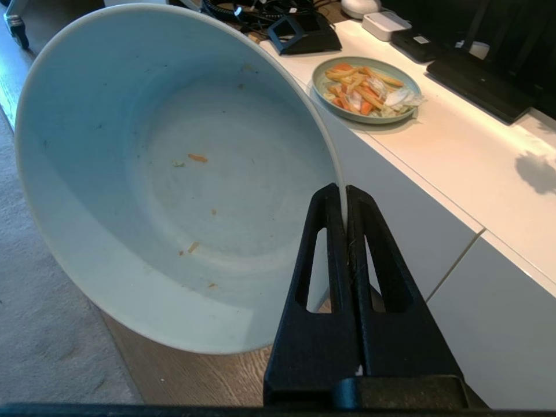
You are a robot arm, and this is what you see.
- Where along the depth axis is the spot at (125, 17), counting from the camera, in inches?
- Depth: 4.5in.
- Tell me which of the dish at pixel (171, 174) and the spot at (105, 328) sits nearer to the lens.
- Closer: the dish at pixel (171, 174)
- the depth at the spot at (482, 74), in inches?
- Roughly 27.8in from the viewpoint.
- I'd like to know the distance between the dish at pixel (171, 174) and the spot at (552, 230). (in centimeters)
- Just about 53.4cm.
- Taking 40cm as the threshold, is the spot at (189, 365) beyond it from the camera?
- Yes
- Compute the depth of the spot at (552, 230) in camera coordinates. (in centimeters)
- Maybe 48.7cm.
